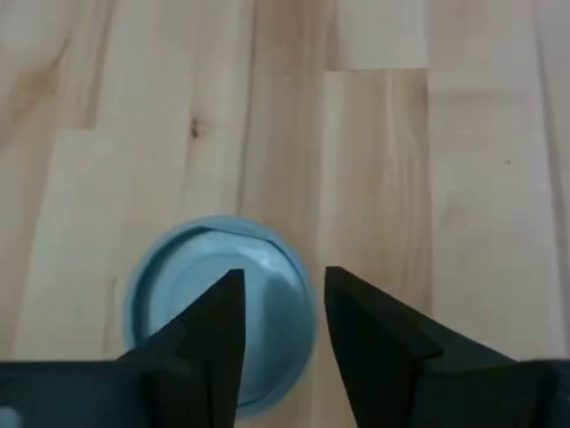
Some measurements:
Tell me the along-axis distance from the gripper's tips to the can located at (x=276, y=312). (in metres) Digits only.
0.011
